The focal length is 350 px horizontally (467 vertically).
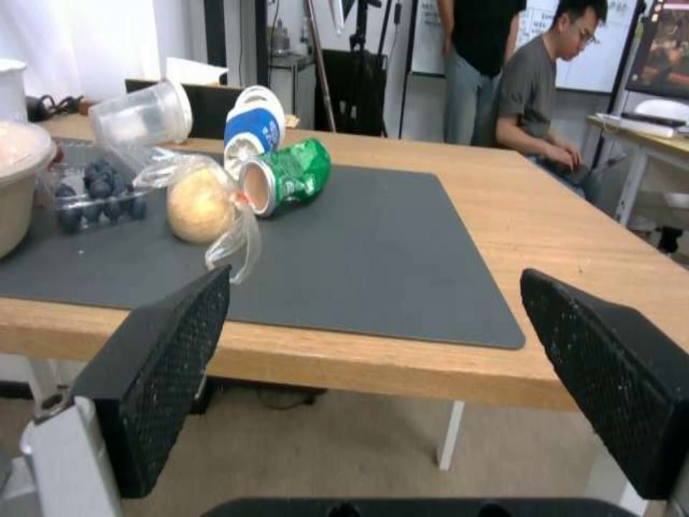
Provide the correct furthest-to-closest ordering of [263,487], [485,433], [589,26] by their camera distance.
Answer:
[589,26] → [485,433] → [263,487]

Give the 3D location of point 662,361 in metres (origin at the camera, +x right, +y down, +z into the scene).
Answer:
(0.069, 0.016, 0.074)

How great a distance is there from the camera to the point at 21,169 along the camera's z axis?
27.2 centimetres

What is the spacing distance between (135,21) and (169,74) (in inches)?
6.21

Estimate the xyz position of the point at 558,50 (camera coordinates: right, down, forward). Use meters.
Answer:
(1.072, -0.795, 1.716)

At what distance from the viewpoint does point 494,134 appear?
6.195ft

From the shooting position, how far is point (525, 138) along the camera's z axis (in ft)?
5.785

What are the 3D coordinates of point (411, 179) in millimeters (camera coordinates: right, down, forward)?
(110, -101, 568)

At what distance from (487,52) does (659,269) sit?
187.7 centimetres

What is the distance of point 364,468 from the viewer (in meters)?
1.038

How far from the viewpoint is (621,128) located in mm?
1178

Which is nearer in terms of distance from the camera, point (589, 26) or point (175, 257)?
point (175, 257)

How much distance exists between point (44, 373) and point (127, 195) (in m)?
0.976

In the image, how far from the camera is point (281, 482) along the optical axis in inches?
38.90

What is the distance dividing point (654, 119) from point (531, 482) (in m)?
0.949

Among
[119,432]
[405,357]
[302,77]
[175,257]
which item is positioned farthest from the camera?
[302,77]

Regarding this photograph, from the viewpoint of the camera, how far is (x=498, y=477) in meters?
1.047

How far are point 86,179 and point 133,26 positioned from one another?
531mm

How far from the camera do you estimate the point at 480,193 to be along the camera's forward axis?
53.6cm

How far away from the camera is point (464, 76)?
78.99 inches

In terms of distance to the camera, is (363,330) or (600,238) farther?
(600,238)

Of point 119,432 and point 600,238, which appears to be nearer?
point 119,432

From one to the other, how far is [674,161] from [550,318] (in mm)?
1326
